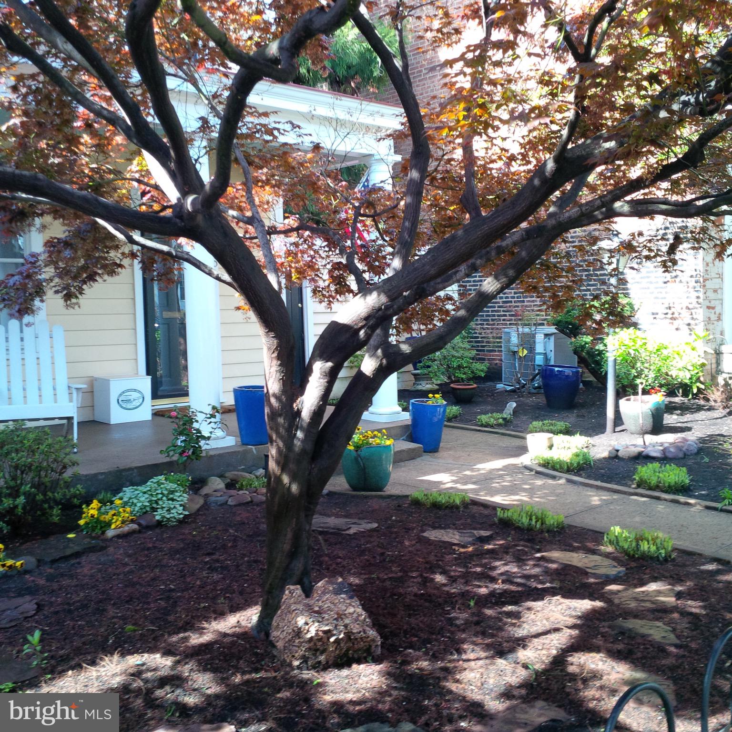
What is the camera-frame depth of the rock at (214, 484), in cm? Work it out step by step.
Edge pixels: (200, 490), (225, 484)
Actual size across the view ~ 18.1 cm
Apparent size = sqrt((225 - 200)**2 + (490 - 484)**2) = 26 px
Focal length ~ 870 px
Distance from the camera = focal length * actual size / apparent size = 870 * 18.1 / 26 = 605.7 cm
